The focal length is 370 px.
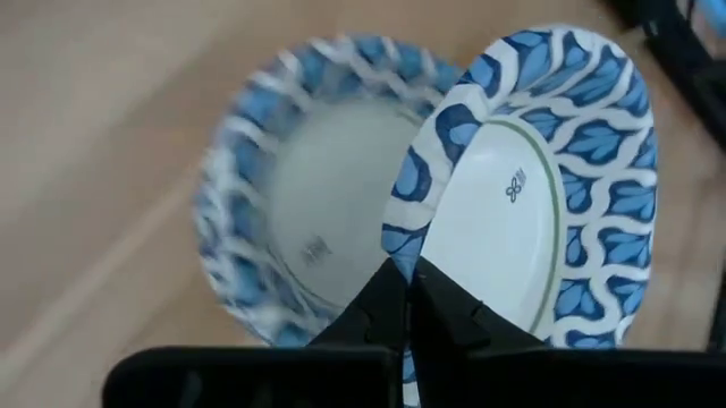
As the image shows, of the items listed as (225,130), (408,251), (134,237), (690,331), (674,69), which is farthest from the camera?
(674,69)

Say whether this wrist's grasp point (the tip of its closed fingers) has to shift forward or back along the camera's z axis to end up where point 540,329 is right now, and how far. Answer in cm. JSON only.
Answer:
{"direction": "forward", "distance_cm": 6.9}

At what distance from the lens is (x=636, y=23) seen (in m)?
0.517

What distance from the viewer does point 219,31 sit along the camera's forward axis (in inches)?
10.38

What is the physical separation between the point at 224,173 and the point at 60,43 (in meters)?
0.149

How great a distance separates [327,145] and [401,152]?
0.189ft

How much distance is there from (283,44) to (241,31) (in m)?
0.032

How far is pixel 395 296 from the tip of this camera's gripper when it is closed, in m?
0.033

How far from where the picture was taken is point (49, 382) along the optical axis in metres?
0.192

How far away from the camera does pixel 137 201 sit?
0.733 ft

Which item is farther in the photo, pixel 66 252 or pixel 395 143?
pixel 395 143

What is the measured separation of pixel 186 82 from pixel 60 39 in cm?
7.1

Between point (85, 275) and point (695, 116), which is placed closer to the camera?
point (85, 275)

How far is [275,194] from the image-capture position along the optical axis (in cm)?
22.1

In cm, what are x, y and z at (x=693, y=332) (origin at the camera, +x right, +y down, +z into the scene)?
(42.2, 16.0, 46.9)

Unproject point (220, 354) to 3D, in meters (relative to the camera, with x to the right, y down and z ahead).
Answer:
(-0.014, 0.014, 0.035)

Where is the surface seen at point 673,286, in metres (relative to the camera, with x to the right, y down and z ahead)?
(0.395, 0.100, 0.468)

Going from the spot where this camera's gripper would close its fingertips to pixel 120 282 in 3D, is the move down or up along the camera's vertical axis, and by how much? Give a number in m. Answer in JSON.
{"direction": "down", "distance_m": 0.024}

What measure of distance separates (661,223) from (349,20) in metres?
0.474

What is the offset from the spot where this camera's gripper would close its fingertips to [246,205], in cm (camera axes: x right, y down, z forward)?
(-7.0, -2.1, 7.4)

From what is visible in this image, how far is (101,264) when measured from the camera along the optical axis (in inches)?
8.26

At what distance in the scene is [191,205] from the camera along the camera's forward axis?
0.236m

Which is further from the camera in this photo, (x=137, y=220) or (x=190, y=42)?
(x=190, y=42)

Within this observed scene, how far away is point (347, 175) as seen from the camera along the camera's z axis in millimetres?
247

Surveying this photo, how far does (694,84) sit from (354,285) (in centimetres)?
62.5

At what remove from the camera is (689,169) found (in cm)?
53.9

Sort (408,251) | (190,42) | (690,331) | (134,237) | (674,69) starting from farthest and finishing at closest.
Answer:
1. (674,69)
2. (690,331)
3. (190,42)
4. (134,237)
5. (408,251)
